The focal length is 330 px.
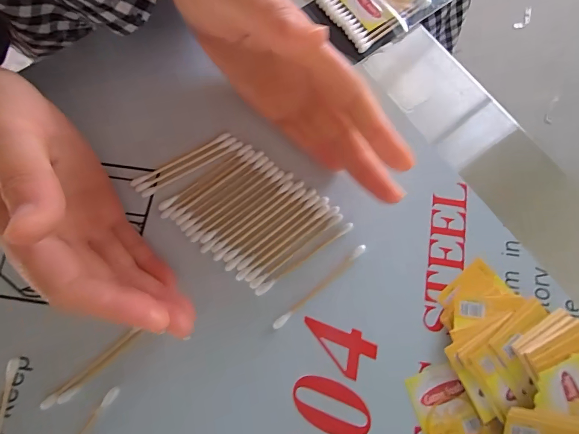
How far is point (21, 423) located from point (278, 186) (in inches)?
7.63

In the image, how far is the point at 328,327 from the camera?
0.632 ft

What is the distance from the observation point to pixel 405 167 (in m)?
0.165

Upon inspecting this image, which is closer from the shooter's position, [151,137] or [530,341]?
[530,341]

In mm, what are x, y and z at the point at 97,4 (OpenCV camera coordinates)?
(-108, -119, 184)

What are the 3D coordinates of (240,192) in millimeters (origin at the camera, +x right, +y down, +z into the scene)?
(-31, -16, 210)

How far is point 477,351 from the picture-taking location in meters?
0.182

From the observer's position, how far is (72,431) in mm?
177

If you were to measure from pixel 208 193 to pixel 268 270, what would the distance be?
0.063 m

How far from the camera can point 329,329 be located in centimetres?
19.2

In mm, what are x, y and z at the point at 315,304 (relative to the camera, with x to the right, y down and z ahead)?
(15, 52, 195)

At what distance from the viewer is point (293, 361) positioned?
0.188 metres

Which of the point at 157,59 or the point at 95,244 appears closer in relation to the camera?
the point at 95,244

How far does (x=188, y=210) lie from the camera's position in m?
0.206

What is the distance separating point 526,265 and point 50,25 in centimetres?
33.8

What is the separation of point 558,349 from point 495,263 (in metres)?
0.053

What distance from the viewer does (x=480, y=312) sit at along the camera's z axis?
189 mm

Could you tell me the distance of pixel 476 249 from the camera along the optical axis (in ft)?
0.667

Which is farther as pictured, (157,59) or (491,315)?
(157,59)

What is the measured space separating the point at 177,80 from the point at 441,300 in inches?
9.76

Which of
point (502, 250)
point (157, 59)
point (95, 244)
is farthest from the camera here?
point (157, 59)

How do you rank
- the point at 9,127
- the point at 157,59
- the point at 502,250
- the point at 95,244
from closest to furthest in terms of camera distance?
the point at 9,127, the point at 95,244, the point at 502,250, the point at 157,59

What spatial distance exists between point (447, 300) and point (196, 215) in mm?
161
